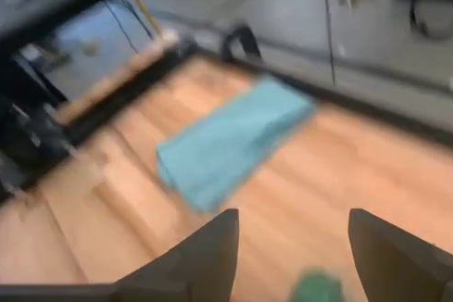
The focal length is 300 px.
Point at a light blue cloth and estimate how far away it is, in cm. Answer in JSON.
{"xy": [209, 158], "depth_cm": 42.6}
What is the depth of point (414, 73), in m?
1.69
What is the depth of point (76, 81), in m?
2.80
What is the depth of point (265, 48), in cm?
231.7
